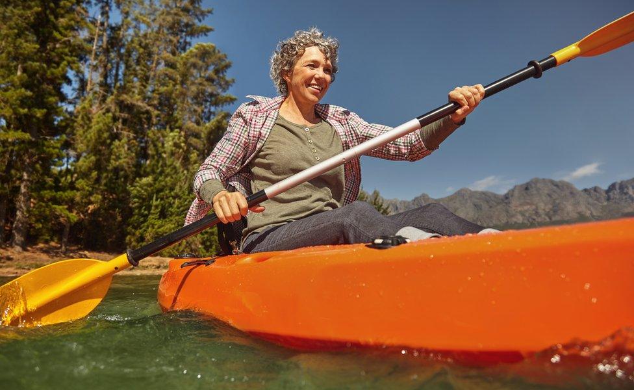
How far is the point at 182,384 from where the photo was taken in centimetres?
118

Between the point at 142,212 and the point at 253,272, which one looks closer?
the point at 253,272

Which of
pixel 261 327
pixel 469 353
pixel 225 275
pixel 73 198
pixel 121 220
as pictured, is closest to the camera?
pixel 469 353

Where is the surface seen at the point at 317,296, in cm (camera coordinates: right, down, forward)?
(0, 40, 146)

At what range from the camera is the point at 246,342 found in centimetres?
167

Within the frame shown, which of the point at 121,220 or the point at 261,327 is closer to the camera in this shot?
the point at 261,327

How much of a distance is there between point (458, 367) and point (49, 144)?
12.8 m

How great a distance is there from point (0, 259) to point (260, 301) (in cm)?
1147

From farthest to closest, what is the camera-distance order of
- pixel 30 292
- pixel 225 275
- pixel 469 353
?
pixel 30 292 > pixel 225 275 > pixel 469 353

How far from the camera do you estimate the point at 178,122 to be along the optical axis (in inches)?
727

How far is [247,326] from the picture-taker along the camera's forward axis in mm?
1764

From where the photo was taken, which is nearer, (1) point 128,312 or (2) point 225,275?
(2) point 225,275

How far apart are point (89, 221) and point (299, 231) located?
46.7 ft

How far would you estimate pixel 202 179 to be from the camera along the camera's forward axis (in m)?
2.35

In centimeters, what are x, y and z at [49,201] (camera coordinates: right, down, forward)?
(-816, 21, 1122)

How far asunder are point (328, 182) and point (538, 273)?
5.25 feet

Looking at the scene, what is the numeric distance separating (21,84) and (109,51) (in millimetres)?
8577

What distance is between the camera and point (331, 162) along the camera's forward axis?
212 cm

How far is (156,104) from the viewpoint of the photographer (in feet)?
60.3

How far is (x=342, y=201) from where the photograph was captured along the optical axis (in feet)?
8.82

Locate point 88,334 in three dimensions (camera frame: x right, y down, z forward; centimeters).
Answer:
(-116, 71, 187)

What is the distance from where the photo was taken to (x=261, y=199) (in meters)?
2.13

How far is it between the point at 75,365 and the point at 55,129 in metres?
12.4
